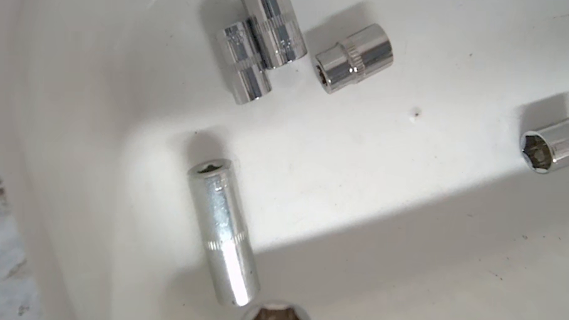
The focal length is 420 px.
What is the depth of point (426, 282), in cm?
18.0
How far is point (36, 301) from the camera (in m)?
0.155
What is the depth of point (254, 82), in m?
0.145
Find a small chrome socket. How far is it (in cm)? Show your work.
Pixel: (362, 55)
Endpoints: (319, 78), (388, 40)
Size in the image = sqrt((388 - 319)^2 + (78 - 40)^2) = 79 px
Actual size: about 2.8 cm
Distance from the camera = focal length * actual size / size in the image = 420 * 2.8 / 79 = 14.9 cm
